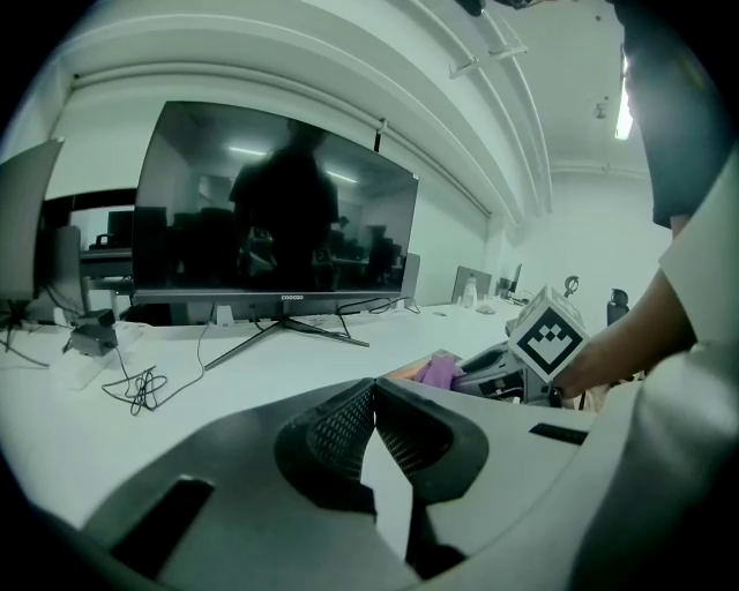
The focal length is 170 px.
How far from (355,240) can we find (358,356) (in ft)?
0.829

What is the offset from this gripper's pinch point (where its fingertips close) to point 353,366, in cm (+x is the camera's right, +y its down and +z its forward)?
(-4.2, 8.6, 20.9)

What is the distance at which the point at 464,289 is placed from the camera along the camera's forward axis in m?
1.045

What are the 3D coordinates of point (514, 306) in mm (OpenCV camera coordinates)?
(1291, 115, 1319)

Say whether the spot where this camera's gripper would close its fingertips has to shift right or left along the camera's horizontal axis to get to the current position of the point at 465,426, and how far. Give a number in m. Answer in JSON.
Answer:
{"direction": "right", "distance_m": 0.028}

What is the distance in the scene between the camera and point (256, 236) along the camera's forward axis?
266 mm

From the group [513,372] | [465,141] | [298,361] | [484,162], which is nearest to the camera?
[513,372]

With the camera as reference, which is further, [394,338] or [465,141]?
[465,141]

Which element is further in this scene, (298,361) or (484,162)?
(484,162)

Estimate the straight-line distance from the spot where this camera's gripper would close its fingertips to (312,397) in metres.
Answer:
0.050

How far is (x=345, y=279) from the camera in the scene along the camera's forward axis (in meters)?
0.395

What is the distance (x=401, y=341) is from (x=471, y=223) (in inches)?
66.23

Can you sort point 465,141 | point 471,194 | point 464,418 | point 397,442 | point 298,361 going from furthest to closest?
point 471,194, point 465,141, point 298,361, point 397,442, point 464,418

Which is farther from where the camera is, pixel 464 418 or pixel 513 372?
pixel 513 372

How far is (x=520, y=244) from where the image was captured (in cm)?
216.2

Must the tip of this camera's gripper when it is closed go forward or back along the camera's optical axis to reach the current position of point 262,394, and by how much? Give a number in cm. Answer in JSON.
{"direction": "forward", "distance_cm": 9.8}

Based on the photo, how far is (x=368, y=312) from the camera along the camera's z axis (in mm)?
651

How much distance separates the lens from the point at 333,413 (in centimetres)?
6.6

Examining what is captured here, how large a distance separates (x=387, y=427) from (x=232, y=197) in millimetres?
364

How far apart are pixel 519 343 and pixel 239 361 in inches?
16.28

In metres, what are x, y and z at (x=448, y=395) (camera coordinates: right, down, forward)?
(0.040, 0.053, 0.080)

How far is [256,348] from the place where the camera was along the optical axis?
0.314m

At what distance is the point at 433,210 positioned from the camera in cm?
117.1

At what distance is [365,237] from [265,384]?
0.353 metres

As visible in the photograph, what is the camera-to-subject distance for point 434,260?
4.232ft

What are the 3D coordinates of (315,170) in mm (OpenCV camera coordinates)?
(-107, -239, 288)

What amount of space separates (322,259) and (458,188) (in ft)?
5.092
